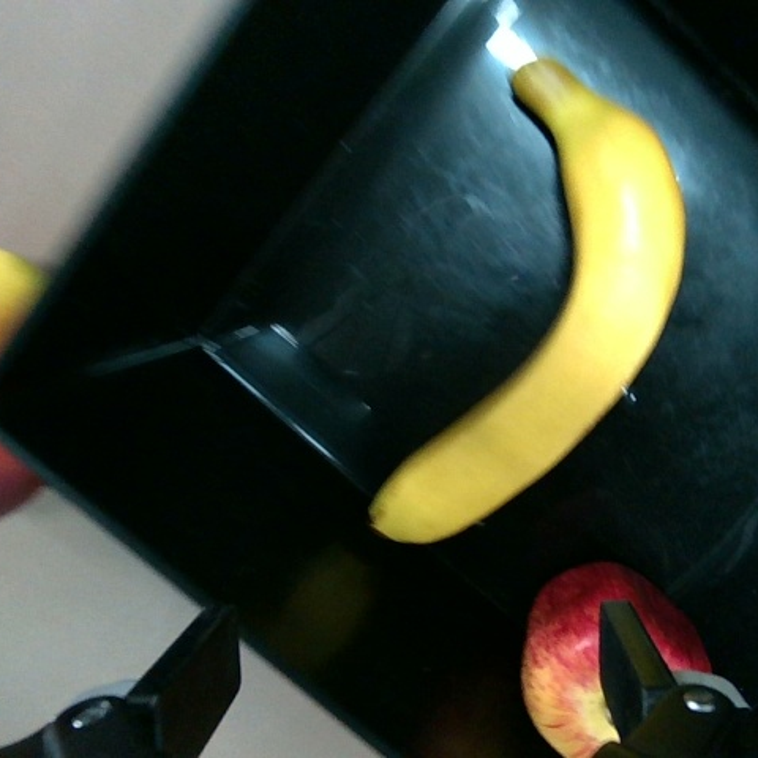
Q1. If I push the banana at (622, 193) from its left side, will it move away from the centre or toward the centre of the photo?
A1. away from the centre

Q2. If the robot collected items in top-down order as shown in the photo, which of the apple at (559, 678) or the banana at (622, 193) would be collected later?
A2. the apple

